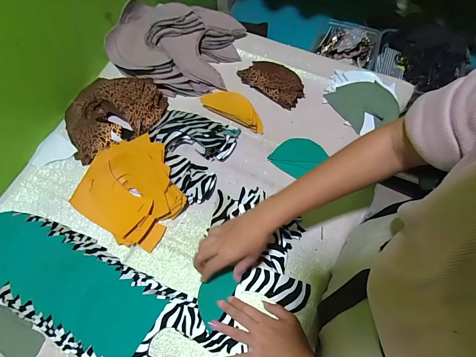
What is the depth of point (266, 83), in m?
0.619
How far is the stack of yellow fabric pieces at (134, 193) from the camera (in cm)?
52.7
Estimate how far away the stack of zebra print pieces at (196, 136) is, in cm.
57.1
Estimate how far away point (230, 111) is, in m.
0.592
